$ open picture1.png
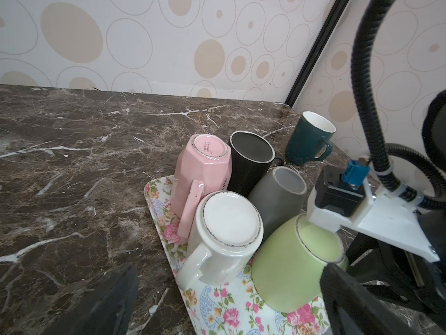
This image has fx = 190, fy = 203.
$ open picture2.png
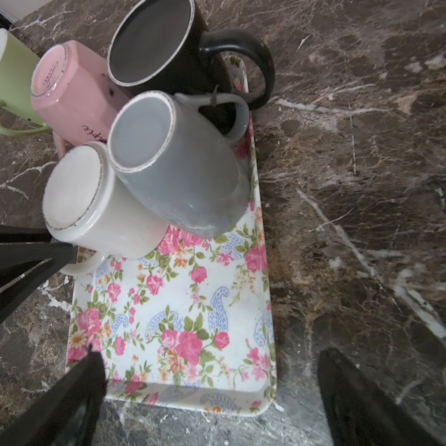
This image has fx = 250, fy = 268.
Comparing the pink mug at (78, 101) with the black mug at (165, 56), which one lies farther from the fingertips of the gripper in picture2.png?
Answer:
the pink mug
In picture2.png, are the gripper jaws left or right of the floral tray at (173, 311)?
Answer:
right
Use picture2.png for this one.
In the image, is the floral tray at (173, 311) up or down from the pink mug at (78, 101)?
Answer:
down
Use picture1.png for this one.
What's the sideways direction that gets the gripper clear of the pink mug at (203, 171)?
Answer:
right
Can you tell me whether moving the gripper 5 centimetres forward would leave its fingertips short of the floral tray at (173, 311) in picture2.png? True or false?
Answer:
true
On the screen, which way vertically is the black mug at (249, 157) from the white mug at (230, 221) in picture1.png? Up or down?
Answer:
up
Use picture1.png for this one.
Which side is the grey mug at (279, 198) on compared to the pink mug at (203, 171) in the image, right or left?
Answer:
right
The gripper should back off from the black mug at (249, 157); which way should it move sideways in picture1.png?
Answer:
left
